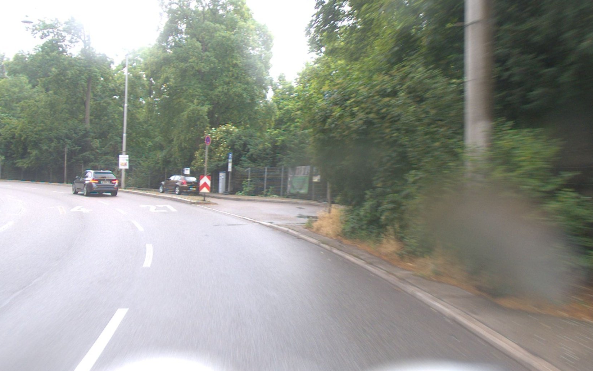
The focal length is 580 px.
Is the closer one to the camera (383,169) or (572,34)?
(572,34)

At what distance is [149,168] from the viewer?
181 feet

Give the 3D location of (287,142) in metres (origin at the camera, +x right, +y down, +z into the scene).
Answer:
(-0.59, -2.80, 39.37)

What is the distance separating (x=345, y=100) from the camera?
12.9 meters

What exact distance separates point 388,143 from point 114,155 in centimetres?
5452

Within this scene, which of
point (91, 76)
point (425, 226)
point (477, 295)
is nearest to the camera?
point (477, 295)

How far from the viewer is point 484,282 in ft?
23.7

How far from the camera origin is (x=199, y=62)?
55.3 meters

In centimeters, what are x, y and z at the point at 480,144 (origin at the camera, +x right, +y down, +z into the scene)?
(240, -51, 755)

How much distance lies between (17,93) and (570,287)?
83.3m

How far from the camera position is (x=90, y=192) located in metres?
33.2

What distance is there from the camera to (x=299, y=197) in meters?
35.1

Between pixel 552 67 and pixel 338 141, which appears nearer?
pixel 552 67

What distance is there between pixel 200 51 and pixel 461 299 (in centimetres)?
4473

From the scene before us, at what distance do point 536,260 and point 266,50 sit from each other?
50311 millimetres

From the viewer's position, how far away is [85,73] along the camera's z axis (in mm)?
60644

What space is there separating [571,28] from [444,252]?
136 inches

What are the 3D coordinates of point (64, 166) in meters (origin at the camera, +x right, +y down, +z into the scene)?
(-23.92, -1.84, 59.94)

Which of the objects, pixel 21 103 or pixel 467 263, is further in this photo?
pixel 21 103

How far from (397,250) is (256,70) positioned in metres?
42.1

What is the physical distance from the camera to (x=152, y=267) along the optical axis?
31.2ft

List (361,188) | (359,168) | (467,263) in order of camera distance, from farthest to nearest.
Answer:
(361,188) > (359,168) > (467,263)

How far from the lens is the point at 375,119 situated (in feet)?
38.7
